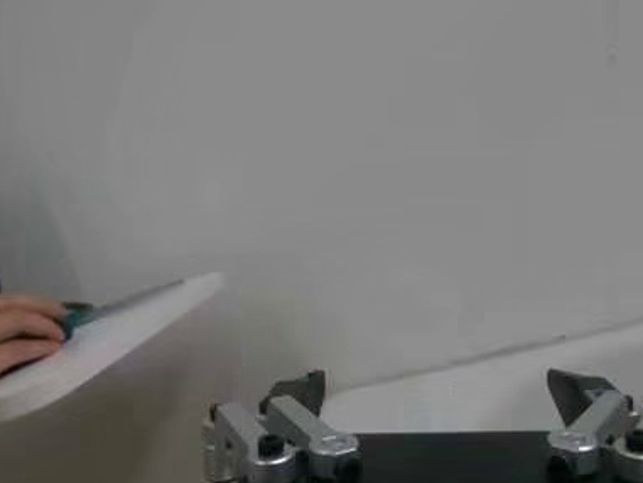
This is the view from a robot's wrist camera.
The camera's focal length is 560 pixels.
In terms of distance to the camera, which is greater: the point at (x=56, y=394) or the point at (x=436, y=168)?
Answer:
Of the point at (x=56, y=394) and the point at (x=436, y=168), the one farther from the camera is the point at (x=436, y=168).
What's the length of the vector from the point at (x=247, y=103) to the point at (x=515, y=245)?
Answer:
Going straight from the point at (x=247, y=103) to the point at (x=515, y=245) covers 38.6 centimeters.
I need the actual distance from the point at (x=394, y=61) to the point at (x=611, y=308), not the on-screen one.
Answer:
Measured point to point, the point at (x=394, y=61) and the point at (x=611, y=308) are 41.0 centimeters apart.
